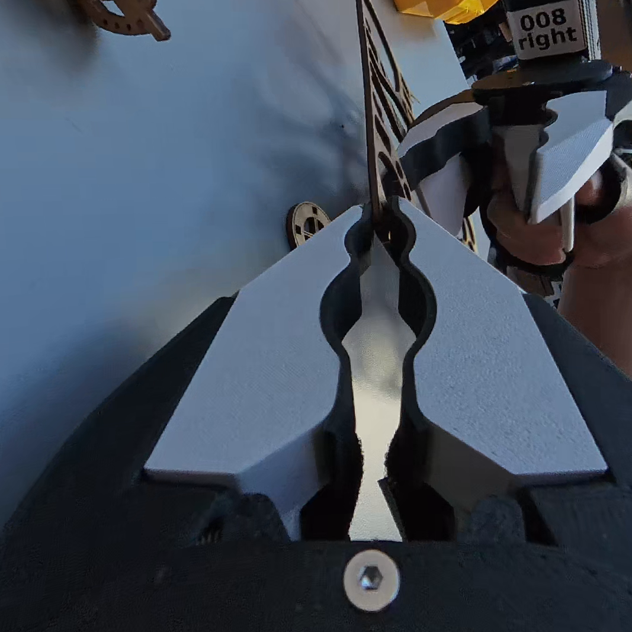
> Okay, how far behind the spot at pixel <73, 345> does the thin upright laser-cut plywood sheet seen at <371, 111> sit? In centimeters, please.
Approx. 4.5 cm
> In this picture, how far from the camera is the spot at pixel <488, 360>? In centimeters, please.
Approx. 7.9 cm
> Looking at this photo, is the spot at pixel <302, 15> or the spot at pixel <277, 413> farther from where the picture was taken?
The spot at pixel <302, 15>
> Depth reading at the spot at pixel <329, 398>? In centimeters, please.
Approx. 7.8 cm
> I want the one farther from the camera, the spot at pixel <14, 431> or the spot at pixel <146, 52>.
The spot at pixel <146, 52>
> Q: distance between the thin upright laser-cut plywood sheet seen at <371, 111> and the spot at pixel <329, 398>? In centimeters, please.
Approx. 11.0 cm
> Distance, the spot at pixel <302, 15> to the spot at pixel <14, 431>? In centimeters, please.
Approx. 21.7 cm
